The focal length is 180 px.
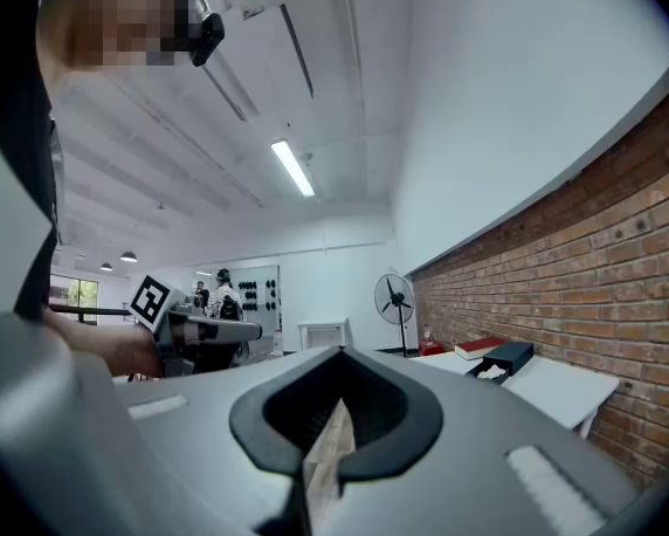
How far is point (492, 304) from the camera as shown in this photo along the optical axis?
34.33 inches

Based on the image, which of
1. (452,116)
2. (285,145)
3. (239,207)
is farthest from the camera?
(239,207)

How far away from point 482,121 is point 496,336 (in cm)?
121.8

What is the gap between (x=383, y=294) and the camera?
2.752 m

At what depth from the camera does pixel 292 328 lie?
3.506 meters

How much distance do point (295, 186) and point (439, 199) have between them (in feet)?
9.313

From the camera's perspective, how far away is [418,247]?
6.614ft

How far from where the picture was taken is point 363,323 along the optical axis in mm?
3213

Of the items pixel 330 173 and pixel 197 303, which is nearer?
pixel 197 303

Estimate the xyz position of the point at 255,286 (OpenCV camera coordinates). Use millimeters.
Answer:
(-1826, 425, 3920)

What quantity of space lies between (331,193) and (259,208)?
190.6 cm

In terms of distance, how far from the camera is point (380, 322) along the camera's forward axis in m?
3.145

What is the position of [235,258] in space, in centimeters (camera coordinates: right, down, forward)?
(-242.2, -23.0, 404.4)

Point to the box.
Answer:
[510,355]

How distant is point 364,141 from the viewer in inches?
83.08

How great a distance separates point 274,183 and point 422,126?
9.243 feet

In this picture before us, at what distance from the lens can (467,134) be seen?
0.670 meters

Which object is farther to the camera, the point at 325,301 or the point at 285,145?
the point at 325,301
